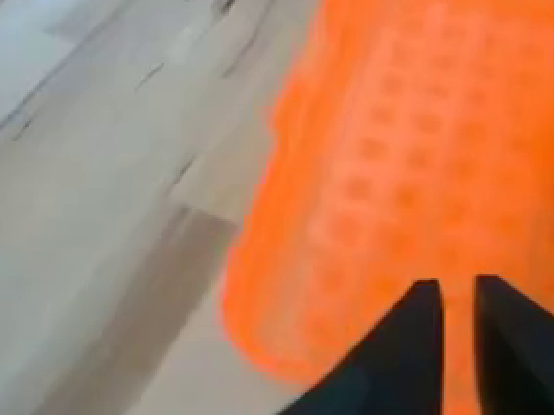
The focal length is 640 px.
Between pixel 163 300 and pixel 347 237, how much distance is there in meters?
0.07

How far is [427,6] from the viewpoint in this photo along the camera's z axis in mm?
286

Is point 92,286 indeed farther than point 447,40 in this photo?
No

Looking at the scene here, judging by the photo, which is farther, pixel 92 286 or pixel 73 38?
pixel 73 38

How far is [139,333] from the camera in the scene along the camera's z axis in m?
0.23

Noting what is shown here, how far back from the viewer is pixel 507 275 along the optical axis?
20.2cm

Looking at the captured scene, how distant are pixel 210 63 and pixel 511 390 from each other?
244mm

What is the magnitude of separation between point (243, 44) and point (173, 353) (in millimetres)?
148

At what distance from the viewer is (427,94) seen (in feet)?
0.83

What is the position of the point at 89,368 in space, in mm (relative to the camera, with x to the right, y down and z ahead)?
(-60, 53, 224)

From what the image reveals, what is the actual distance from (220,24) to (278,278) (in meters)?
0.14

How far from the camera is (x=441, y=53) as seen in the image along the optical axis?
0.27 metres

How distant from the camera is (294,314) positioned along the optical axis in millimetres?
215

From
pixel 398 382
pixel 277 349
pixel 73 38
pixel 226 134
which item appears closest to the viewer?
pixel 398 382

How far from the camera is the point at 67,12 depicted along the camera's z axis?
340 millimetres

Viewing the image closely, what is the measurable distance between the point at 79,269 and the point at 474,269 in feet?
0.47

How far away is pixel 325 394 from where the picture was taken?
6.7 centimetres

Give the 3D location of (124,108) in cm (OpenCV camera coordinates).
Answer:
(-6.4, -4.3, 29.1)

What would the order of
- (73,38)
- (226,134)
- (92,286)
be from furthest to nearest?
(73,38) → (226,134) → (92,286)

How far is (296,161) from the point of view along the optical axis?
0.25 m

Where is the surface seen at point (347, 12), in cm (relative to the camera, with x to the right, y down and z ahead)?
(3.3, -9.0, 29.3)

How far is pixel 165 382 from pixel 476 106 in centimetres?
15.3

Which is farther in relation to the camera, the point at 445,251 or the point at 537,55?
the point at 537,55
